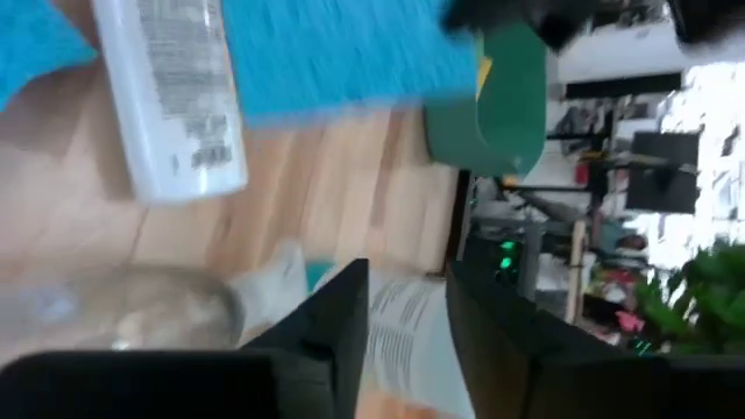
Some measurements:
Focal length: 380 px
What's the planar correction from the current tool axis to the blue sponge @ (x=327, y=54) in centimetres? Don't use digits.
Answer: three centimetres left / six centimetres up
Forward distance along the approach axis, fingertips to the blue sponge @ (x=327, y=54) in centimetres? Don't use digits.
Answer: seven centimetres
